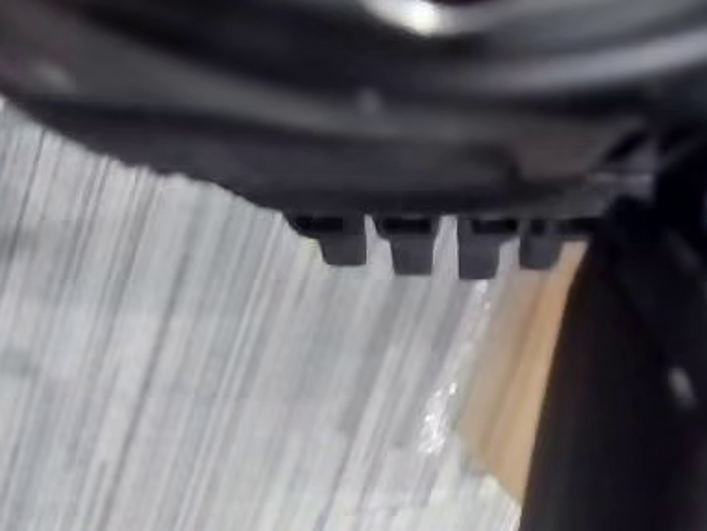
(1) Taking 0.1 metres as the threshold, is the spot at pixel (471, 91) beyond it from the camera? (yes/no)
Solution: No.
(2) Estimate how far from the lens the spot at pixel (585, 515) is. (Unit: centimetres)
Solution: 5.8 centimetres.
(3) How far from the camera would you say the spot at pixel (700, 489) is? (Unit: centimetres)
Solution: 4.4 centimetres.
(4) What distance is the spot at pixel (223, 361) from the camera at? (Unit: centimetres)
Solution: 80.1 centimetres.
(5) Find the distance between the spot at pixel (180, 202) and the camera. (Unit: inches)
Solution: 27.6 inches.
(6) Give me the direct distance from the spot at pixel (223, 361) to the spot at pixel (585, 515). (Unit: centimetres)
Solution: 77.6 centimetres.
